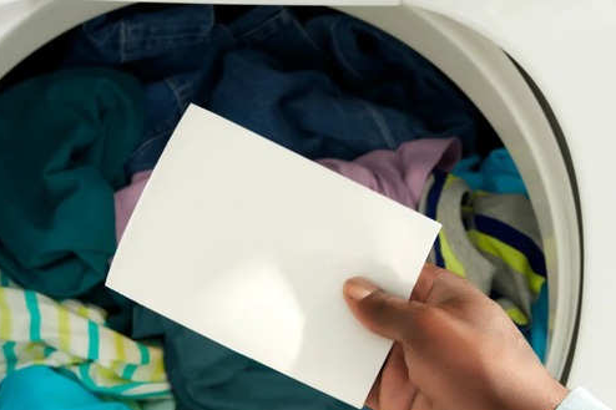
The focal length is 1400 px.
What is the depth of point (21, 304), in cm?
87.5
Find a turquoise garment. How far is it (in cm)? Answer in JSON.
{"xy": [41, 181], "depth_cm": 89.4}
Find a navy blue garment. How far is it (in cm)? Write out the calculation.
Position in the image: (307, 110)
Opposite edges: (220, 82), (429, 135)
Size in the image = sqrt((429 - 220)^2 + (135 - 82)^2) = 216 px
Actual size ≈ 14.5 cm
Depth = focal length * actual size / size in the image = 1400 * 14.5 / 216 = 94.0 cm
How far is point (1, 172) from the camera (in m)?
0.898
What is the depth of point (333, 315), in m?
0.742
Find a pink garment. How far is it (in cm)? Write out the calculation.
Position in the image: (363, 171)
Opposite edges: (116, 203), (458, 158)
Size in the image = sqrt((458 - 116)^2 + (203 - 158)^2) = 345 px
Actual size ≈ 22.7 cm
Depth = focal length * actual size / size in the image = 1400 * 22.7 / 345 = 92.1 cm
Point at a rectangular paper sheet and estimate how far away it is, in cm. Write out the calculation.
Position in the image: (268, 253)
Opposite edges: (146, 188), (390, 343)
Size in the image = sqrt((390 - 146)^2 + (343 - 188)^2) = 289 px
Actual size ≈ 15.4 cm
Depth = focal length * actual size / size in the image = 1400 * 15.4 / 289 = 74.6 cm
